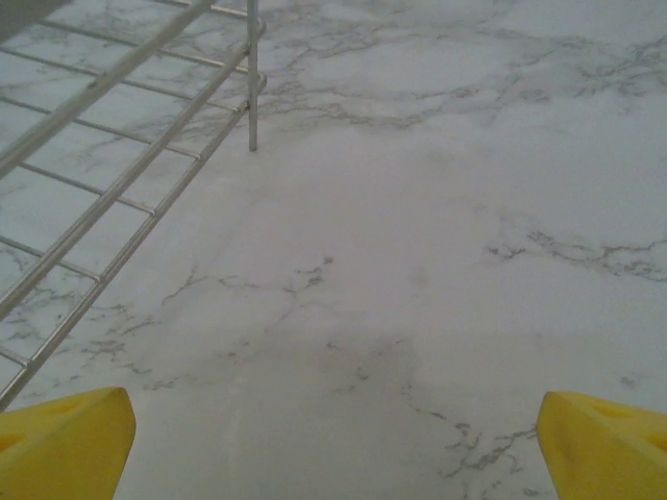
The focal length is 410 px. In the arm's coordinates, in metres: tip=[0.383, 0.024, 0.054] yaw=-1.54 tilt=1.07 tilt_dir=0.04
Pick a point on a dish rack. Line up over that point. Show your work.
Dish rack: at (31, 146)
Spot straight below the gripper: (339, 447)
Offset right in the picture ≈ -0.071 m
Offset up in the picture ≈ 0.049 m
Picture right, in the arm's axes = (cos(yaw), sin(yaw)) = (cos(-1.54), sin(-1.54)) = (0.031, -1.000)
Picture up, in the arm's axes = (-sin(yaw), cos(yaw)) = (1.000, 0.031)
Move = offset right × picture right + offset up × picture up = -0.071 × (0.031, -1.000) + 0.049 × (1.000, 0.031) = (0.047, 0.073) m
Goal = tip + move = (0.383, 0.024) + (0.047, 0.073) = (0.430, 0.097) m
Length of the move = √(0.047² + 0.073²) = 0.087 m
Lined up before the move (within 0.02 m)? 0.087 ≥ 0.02, so no
